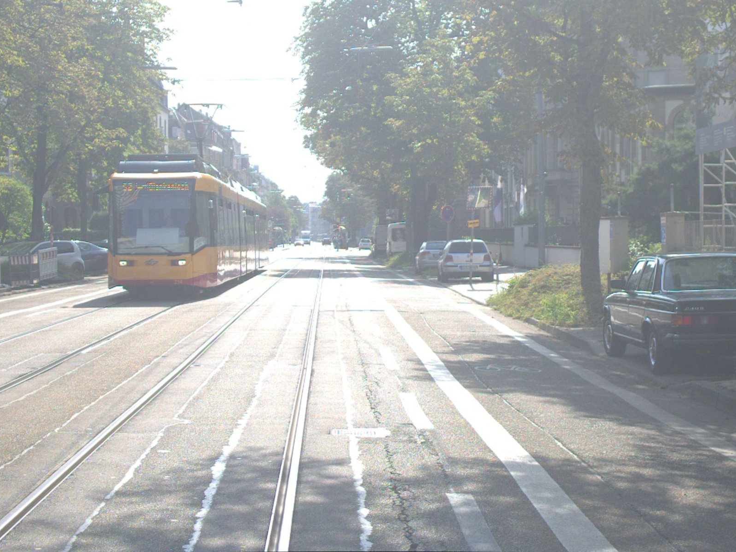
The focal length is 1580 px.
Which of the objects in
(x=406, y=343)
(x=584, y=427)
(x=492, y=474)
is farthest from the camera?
(x=406, y=343)

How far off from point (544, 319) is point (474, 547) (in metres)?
21.4

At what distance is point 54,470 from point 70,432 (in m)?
1.64

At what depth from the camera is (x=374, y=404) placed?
14.0 m

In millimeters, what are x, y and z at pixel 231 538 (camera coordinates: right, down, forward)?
(-674, 1281, 7751)

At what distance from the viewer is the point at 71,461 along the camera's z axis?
1040cm

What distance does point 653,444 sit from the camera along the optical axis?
1190 cm

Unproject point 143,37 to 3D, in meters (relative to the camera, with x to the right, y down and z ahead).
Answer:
(-9.09, -9.62, 63.87)

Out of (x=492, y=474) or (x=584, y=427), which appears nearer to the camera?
(x=492, y=474)

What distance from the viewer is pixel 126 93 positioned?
217 feet

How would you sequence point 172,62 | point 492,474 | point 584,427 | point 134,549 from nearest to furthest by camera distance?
point 134,549 < point 492,474 < point 584,427 < point 172,62

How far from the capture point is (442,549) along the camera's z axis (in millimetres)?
7679

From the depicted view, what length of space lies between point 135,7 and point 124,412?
51472 mm

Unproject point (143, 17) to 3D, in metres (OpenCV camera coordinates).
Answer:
(-9.23, -10.58, 64.82)

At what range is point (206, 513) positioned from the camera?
27.8ft

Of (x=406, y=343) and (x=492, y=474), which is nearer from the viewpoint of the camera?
(x=492, y=474)

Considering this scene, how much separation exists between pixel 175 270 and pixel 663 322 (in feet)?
64.5

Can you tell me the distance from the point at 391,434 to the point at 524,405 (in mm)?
2934

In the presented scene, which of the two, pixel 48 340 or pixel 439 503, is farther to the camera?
pixel 48 340

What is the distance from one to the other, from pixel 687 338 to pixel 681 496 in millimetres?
8448

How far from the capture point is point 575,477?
10.0 meters

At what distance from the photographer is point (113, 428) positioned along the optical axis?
39.8 feet

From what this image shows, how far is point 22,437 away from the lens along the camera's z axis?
11484mm
